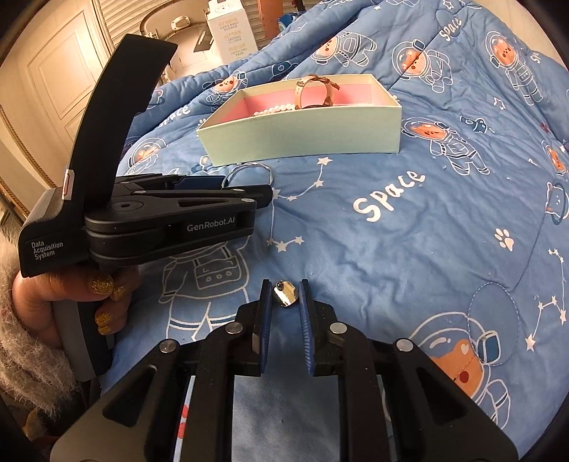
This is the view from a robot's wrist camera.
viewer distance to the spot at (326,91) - 27.0 centimeters
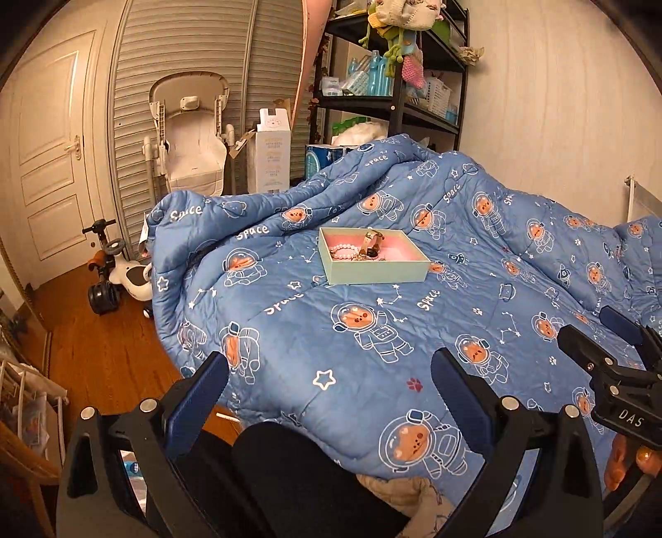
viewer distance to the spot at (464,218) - 63.3 centimeters
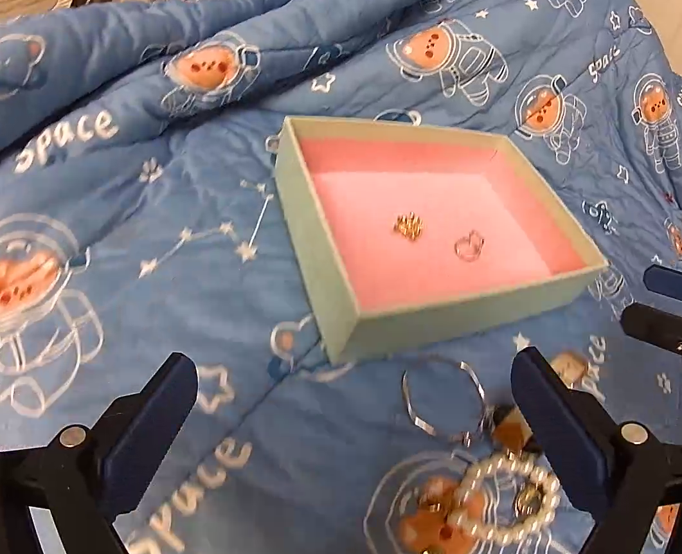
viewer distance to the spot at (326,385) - 18.9 centimeters
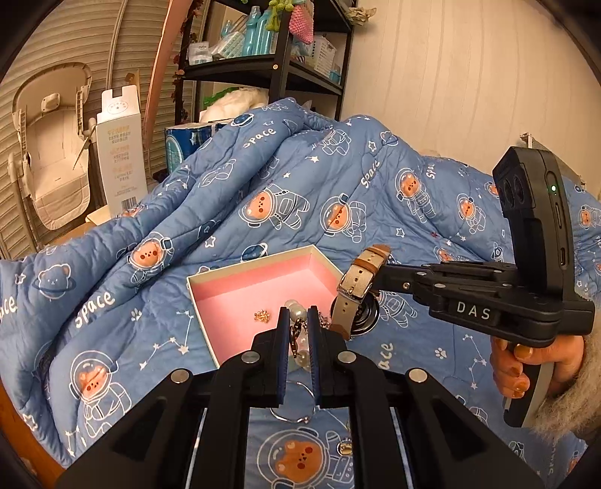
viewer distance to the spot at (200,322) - 22.0 centimeters
